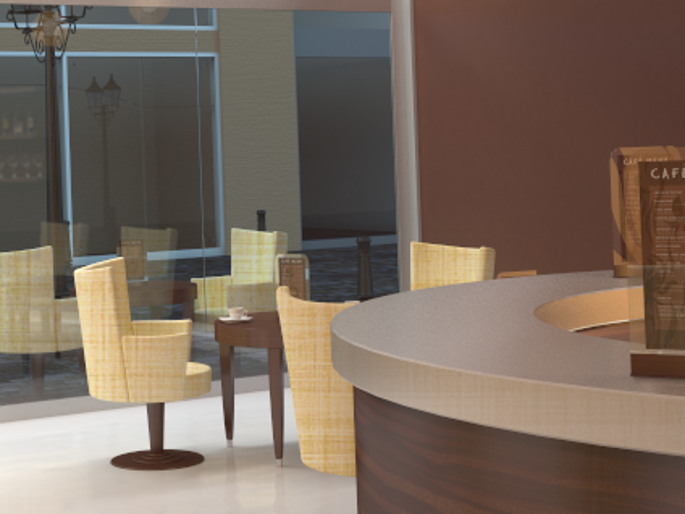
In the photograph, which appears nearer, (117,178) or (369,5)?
(117,178)

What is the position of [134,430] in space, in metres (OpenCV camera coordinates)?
(-1.18, 0.98, 8.15)

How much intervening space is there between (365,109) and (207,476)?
363cm

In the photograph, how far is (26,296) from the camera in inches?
335

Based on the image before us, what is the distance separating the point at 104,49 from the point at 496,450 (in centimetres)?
636

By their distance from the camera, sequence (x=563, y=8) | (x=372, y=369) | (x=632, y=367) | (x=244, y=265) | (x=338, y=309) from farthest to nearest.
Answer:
(x=244, y=265) > (x=563, y=8) > (x=338, y=309) > (x=372, y=369) > (x=632, y=367)

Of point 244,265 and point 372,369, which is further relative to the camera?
point 244,265

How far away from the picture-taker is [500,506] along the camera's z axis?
9.36 ft

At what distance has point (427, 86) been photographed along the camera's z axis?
9875mm

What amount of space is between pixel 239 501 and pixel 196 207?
10.0ft

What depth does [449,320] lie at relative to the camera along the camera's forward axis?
3.64 metres

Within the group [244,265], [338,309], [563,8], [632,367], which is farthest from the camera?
[244,265]

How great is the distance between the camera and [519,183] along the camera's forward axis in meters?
9.17

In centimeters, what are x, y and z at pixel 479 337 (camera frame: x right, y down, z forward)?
(30, 18, 332)

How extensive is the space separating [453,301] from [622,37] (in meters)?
4.60

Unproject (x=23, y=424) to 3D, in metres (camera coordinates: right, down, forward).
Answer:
(-1.88, 0.99, 8.40)

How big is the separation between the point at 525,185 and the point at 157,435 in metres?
3.07

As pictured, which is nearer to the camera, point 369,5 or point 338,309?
point 338,309

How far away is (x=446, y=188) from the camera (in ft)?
32.1

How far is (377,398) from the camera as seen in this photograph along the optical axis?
3.29 m

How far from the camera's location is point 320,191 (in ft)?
31.7

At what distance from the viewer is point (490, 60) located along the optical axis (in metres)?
9.31

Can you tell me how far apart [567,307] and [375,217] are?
228 inches
